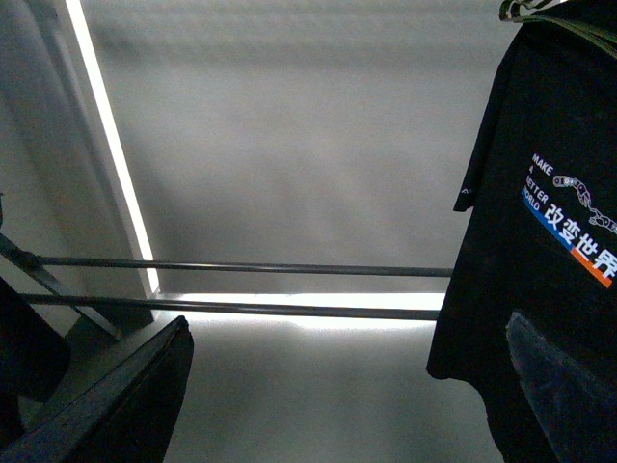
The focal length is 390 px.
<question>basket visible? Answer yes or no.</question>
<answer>no</answer>
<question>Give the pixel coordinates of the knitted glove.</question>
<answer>not in the image</answer>
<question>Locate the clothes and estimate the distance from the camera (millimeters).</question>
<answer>(541, 241), 591 millimetres</answer>
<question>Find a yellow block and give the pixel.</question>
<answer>yellow block not found</answer>
